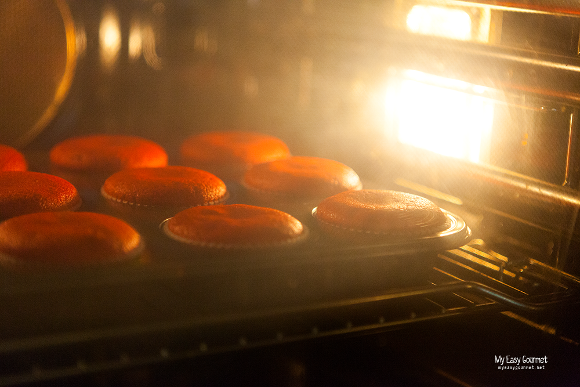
camera depth of the cupcake at (235, 227) (cm):
43.6
the cupcake at (235, 227) estimated length (cm):
7.0
